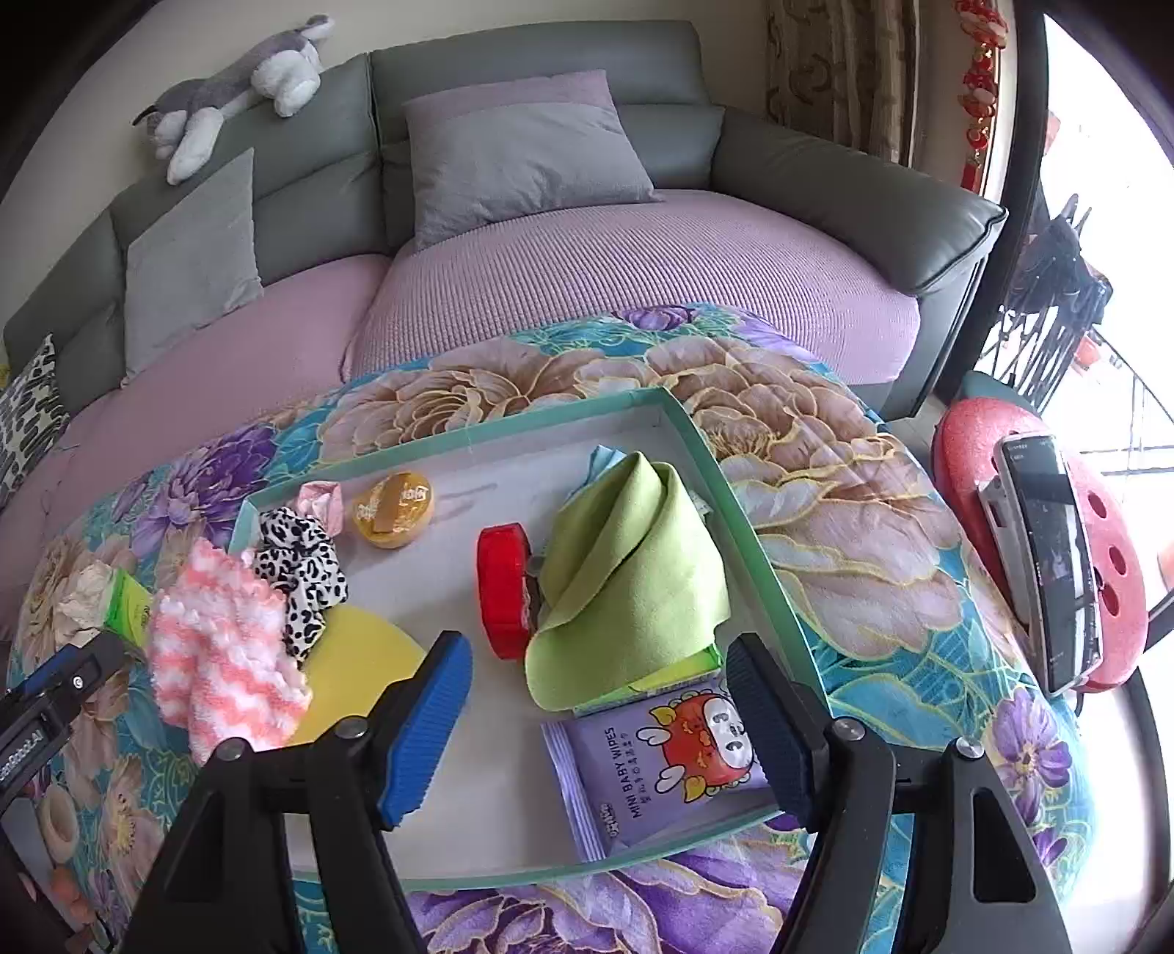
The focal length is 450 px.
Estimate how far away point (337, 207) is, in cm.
63.2
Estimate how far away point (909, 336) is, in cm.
53.3
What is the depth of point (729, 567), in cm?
21.4
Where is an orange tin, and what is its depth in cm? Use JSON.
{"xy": [393, 507], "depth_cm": 23.6}
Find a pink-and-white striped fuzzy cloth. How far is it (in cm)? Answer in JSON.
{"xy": [221, 661], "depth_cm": 13.3}
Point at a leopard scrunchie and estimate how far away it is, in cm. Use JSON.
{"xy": [301, 573], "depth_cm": 17.1}
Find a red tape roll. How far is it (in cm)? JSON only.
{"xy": [503, 588], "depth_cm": 16.4}
